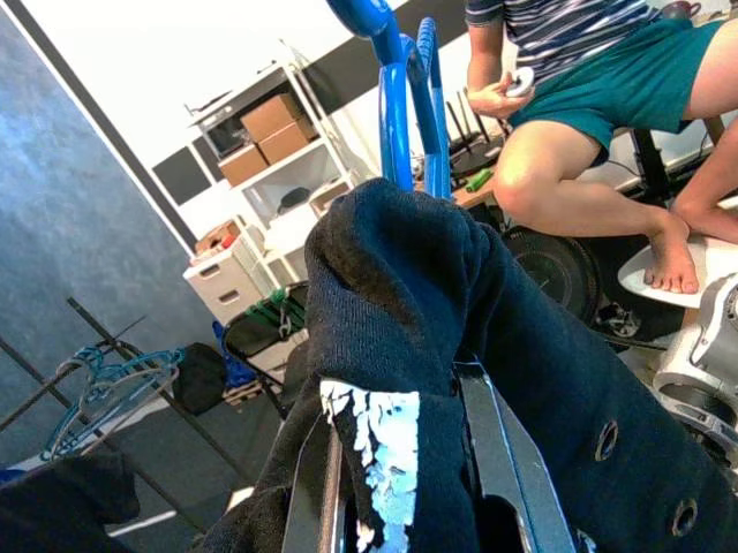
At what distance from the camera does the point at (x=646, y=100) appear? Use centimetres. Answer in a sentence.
The distance between the lens and the point at (x=646, y=100) is 100.7 centimeters.
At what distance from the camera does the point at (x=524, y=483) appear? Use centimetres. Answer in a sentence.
The distance between the lens and the point at (x=524, y=483) is 6.6 centimeters.
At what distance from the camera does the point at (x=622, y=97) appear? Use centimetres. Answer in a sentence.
The distance between the lens and the point at (x=622, y=97) is 100.6 centimeters.
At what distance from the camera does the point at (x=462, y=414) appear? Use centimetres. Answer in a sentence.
The distance between the lens and the point at (x=462, y=414) is 7.3 centimeters.
